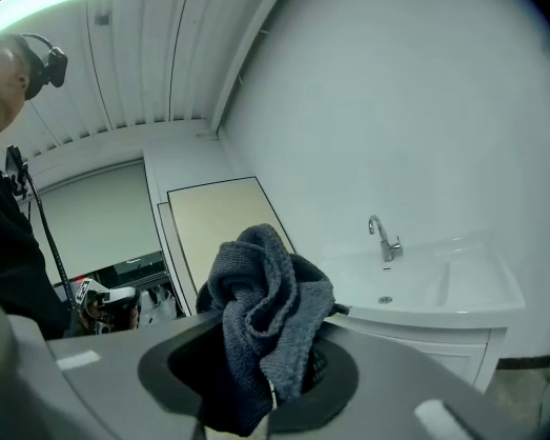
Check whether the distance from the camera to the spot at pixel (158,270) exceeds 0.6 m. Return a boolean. True
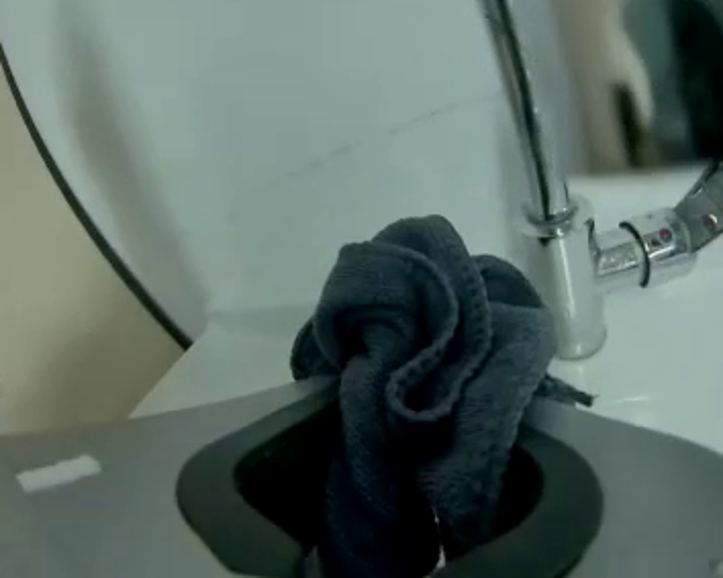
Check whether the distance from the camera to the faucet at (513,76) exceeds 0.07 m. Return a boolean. True
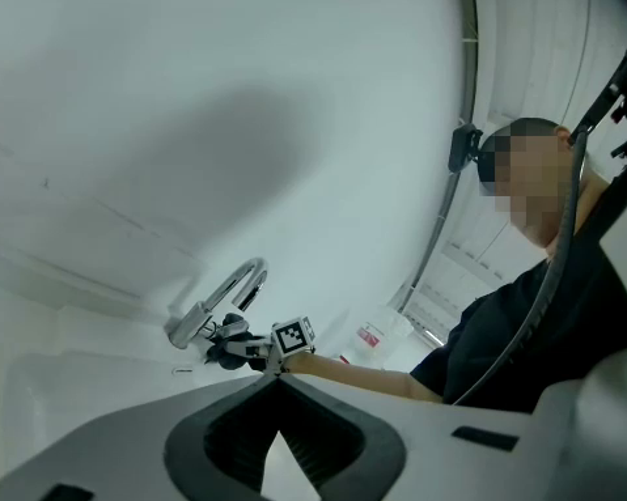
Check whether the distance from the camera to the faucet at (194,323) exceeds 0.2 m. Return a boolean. True
